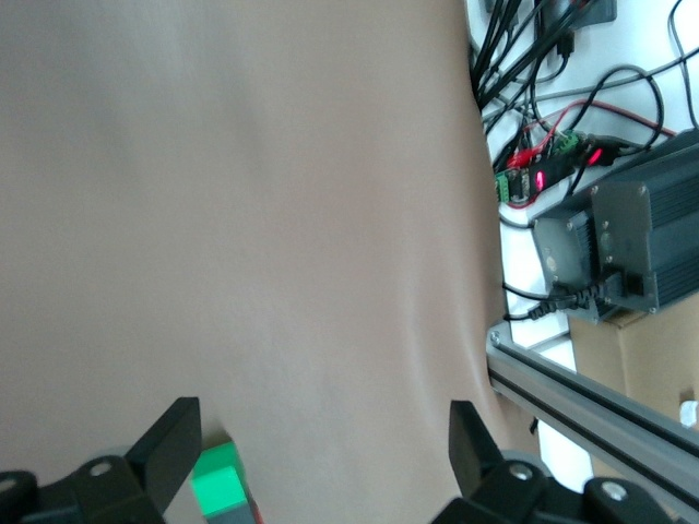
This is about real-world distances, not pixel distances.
The vector from point (x=382, y=408) to point (x=386, y=321) has a length of 8.9 cm.
From the viewpoint of this photo, point (x=638, y=389) is 42.8 cm away.
Measured in 3D, the distance from point (x=285, y=158) to point (x=638, y=389) is 41.6 cm.
